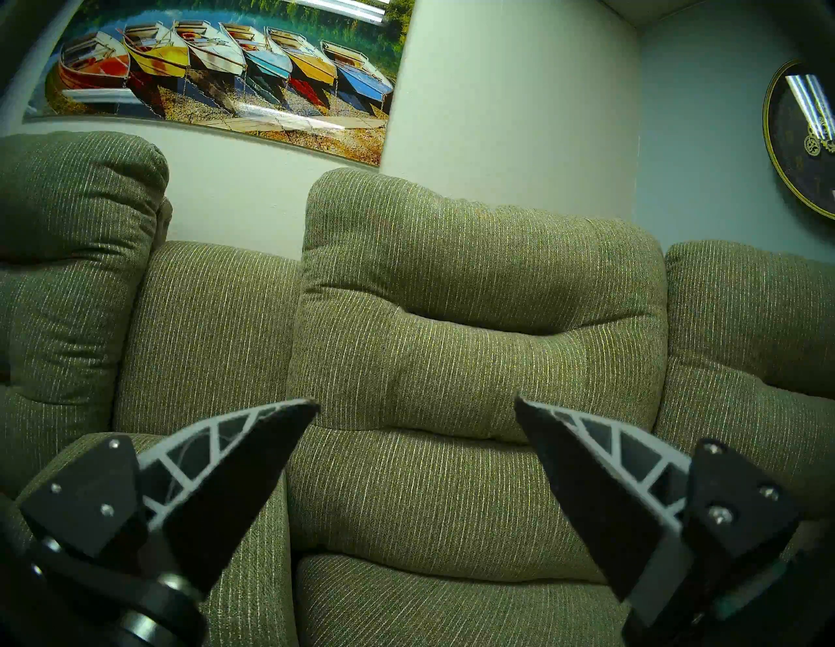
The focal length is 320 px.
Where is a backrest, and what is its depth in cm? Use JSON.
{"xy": [439, 306], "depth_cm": 56.4}
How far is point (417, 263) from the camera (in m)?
0.54
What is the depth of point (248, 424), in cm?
8.4
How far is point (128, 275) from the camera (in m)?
0.46
